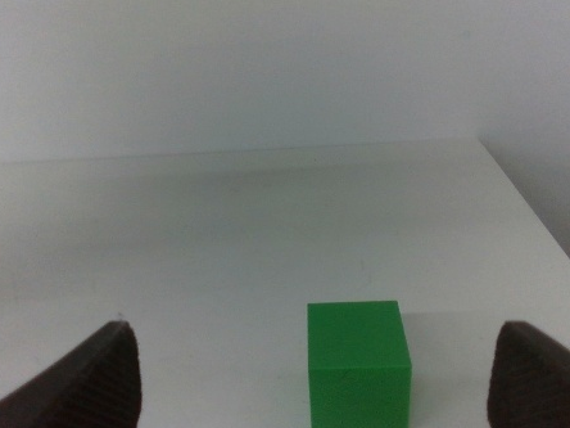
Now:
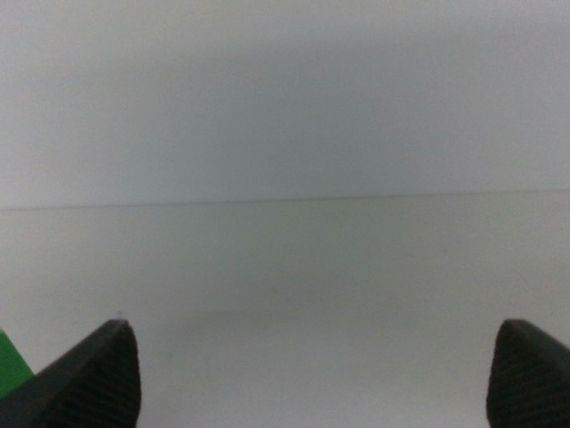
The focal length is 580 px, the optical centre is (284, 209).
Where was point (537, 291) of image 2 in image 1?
[345, 210]
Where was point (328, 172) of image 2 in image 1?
[160, 129]
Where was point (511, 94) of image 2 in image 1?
[322, 49]
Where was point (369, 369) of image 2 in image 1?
[186, 273]
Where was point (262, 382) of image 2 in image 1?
[75, 291]
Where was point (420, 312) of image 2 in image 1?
[240, 230]
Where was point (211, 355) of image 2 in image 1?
[21, 274]
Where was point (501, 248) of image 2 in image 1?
[317, 184]
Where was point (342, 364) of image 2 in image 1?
[160, 271]
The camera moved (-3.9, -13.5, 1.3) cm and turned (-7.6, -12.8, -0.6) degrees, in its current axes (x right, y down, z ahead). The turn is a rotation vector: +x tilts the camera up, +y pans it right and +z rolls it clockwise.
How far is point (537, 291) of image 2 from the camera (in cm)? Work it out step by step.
In image 1: (345, 210)
Lens distortion: small
Without the rotation = (345, 210) rotated by (7.6, 12.8, 0.6) degrees = (483, 132)
Parallax in y = 132 - 291 = -159 px
Pixels from centre = 132 - 209 = -77 px
Depth = (focal length × move down - pixels from centre × move ahead) / parallax = (580 × (-13.5) - (-77) × 1.3) / (-159) = (-7830 - (-100.1)) / (-159) = -7729.9 / (-159) = 48.6 cm
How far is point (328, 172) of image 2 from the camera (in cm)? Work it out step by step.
In image 1: (160, 129)
Lens distortion: small
Without the rotation = (160, 129) rotated by (7.6, 12.8, 0.6) degrees = (291, 50)
Parallax in y = 50 - 172 = -122 px
Pixels from centre = 50 - 209 = -159 px
Depth = (focal length × move down - pixels from centre × move ahead) / parallax = (580 × (-13.5) - (-159) × 1.3) / (-122) = (-7830 - (-206.7)) / (-122) = -7623.3 / (-122) = 62.5 cm
